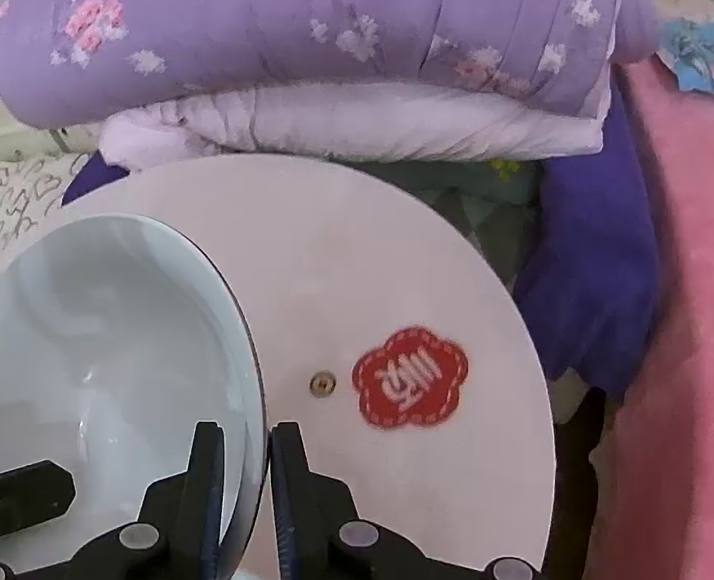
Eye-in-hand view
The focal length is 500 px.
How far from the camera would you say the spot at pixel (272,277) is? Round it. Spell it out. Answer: Thirty-five centimetres.
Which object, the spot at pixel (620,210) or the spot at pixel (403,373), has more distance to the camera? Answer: The spot at pixel (620,210).
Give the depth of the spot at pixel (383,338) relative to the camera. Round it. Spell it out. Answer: Thirty-one centimetres.
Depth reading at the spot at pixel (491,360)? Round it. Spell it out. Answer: Twenty-nine centimetres.
